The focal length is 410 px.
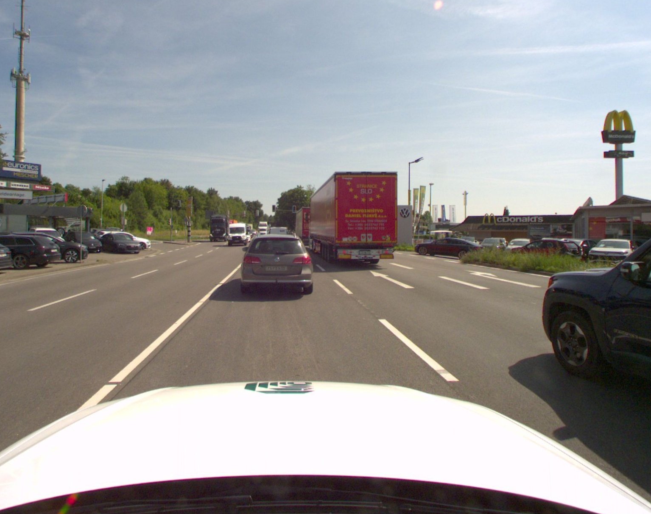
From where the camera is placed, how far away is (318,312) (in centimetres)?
771

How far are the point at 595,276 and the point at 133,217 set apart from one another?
74248 millimetres

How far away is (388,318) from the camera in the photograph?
24.4 ft

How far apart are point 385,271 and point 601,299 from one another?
38.1 ft

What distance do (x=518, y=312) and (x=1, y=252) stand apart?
16748 millimetres

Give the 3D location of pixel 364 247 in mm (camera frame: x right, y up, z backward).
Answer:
(1787, 484, -20693)

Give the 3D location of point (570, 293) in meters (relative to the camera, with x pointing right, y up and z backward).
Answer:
(2.53, -0.36, -4.75)

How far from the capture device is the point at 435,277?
1392cm

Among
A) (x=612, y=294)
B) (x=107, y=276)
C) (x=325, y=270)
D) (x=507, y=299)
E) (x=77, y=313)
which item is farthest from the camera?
(x=325, y=270)

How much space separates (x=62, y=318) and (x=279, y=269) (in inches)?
173

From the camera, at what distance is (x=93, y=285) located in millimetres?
11802

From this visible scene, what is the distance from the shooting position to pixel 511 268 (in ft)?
55.7

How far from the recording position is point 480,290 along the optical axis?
11.1m

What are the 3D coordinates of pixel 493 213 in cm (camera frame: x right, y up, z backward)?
(1975, 536, -5235)

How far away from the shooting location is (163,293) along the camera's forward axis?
10040 millimetres

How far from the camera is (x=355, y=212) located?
17.0m

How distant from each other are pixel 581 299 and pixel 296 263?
18.4 feet

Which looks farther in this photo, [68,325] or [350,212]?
[350,212]

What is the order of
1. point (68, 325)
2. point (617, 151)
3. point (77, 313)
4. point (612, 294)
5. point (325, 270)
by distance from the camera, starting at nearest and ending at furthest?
point (612, 294) → point (68, 325) → point (77, 313) → point (325, 270) → point (617, 151)

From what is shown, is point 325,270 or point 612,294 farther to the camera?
point 325,270

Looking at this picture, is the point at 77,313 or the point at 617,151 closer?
the point at 77,313

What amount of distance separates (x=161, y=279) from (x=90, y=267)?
7346 millimetres

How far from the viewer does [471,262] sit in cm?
2023
